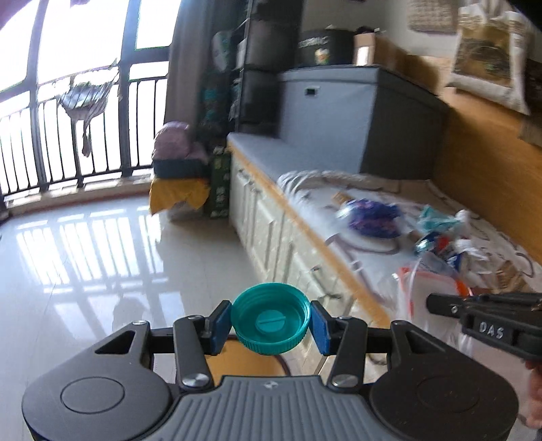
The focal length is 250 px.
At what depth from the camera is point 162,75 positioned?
4.533 ft

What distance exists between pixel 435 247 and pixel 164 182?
1.31 metres

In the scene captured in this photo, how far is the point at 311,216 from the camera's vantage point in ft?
1.61

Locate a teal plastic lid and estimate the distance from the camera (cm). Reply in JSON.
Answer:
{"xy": [271, 317], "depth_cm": 14.7}

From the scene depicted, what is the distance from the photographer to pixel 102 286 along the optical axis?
95.0 centimetres

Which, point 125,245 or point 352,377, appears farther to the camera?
point 125,245

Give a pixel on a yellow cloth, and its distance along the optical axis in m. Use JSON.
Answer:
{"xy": [176, 191], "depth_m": 1.298}

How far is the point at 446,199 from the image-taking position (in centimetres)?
70.4

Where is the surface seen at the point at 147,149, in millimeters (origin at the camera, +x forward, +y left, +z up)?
(1686, 950, 753)

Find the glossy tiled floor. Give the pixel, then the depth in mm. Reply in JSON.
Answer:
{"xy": [102, 254], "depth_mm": 1125}

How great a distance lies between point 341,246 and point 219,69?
1574 millimetres

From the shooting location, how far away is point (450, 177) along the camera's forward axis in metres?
0.69

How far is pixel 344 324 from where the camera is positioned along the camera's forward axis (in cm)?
10.4

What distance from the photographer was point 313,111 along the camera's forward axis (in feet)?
2.77

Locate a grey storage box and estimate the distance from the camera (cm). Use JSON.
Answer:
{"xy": [356, 115], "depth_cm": 63.3}

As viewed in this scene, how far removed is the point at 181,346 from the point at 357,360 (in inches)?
2.30

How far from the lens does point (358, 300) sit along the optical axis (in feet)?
1.27

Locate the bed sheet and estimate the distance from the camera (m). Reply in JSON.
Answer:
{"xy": [366, 251], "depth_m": 0.385}

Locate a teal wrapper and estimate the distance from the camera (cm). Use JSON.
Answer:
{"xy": [437, 219], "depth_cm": 44.0}

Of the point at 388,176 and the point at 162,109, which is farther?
the point at 162,109

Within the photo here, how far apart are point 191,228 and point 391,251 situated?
1.23 meters

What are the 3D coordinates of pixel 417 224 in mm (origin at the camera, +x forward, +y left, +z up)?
(512, -340, 53)
